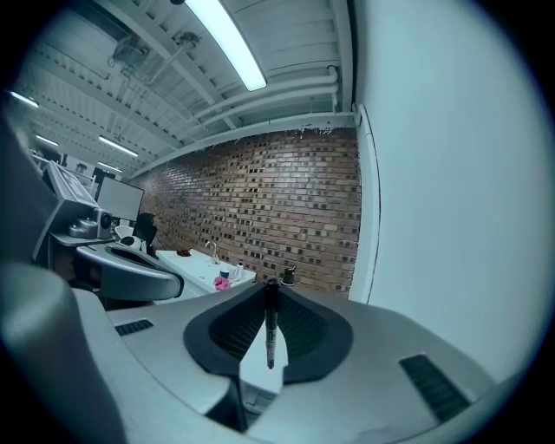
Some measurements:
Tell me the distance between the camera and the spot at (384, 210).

56 cm.

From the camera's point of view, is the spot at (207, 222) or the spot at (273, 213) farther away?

The spot at (207, 222).

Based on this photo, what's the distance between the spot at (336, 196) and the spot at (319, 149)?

54 cm.

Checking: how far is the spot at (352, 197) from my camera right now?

104 cm.

